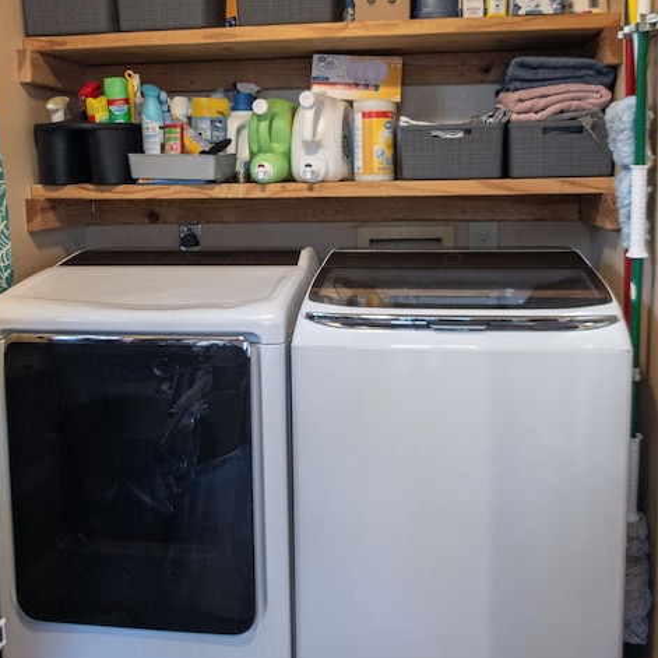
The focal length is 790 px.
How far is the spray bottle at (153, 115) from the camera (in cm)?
198.6
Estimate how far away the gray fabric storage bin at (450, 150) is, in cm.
184.9
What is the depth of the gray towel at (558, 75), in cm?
183.3
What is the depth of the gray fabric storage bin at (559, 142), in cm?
181.1
